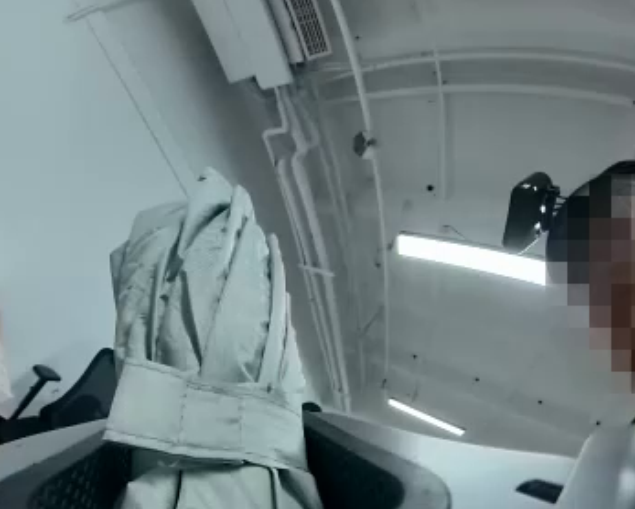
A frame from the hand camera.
### Looking at this photo, what's the depth of the spot at [165, 249]?
Approximately 0.10 meters

### How far into the scene is the spot at [306, 271], counting from the camera?
Approximately 2.71 meters

### Is the camera more than 2 meters away from the spot at [92, 182]? Reply YES or NO.
NO

